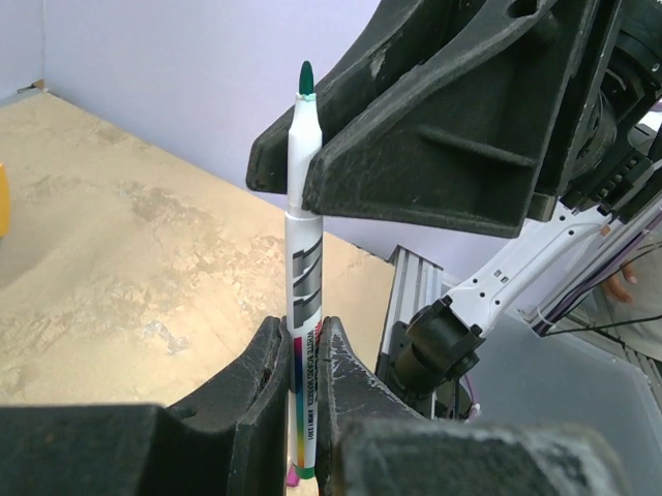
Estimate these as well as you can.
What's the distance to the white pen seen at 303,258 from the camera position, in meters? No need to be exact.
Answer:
It's about 0.11 meters away.
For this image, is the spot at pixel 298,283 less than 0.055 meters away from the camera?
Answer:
no
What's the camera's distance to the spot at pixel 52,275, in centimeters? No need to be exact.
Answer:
It's roughly 53 centimeters from the lens.
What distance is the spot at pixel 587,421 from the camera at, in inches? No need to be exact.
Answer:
Around 28 inches.
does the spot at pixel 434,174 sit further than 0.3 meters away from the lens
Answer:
no
